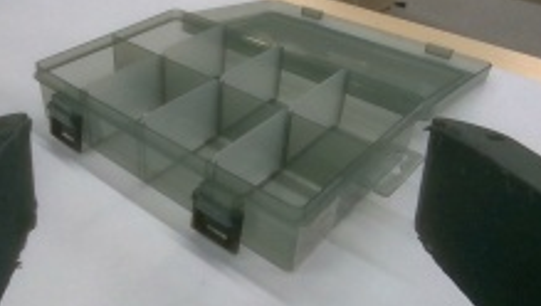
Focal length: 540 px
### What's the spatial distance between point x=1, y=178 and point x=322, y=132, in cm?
My estimate is 22.6 centimeters.

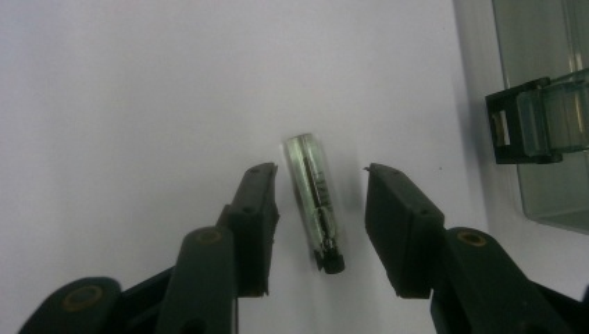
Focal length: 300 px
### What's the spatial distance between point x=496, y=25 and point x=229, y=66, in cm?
My estimate is 10.5 centimeters.

